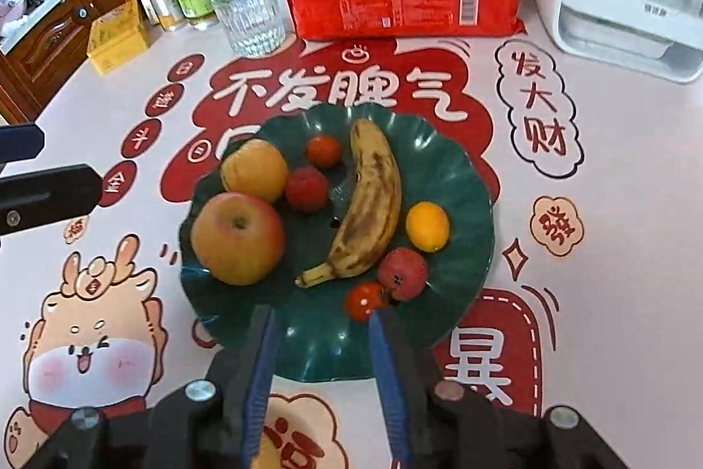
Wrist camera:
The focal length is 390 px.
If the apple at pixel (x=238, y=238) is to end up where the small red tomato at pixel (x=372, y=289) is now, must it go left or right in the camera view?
right

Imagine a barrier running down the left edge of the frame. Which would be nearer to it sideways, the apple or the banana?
the apple

